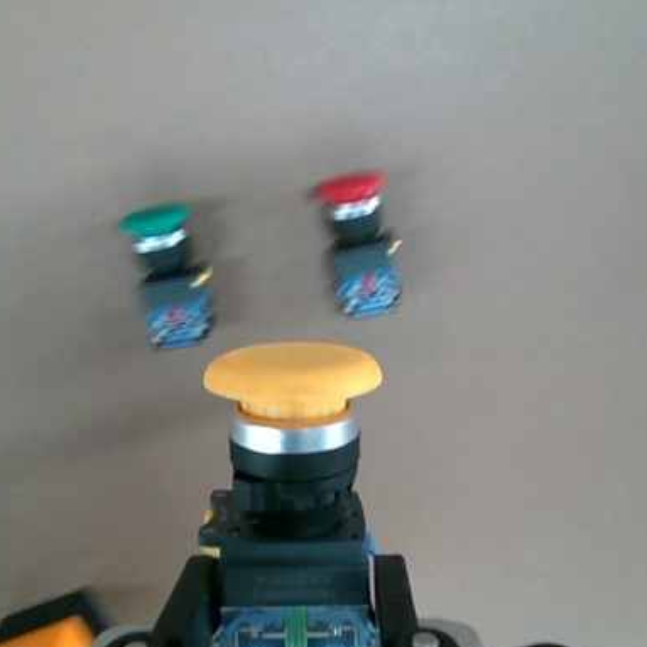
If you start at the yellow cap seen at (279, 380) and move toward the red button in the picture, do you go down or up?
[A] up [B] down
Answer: [A] up
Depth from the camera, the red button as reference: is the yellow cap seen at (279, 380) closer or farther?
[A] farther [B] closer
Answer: [B] closer
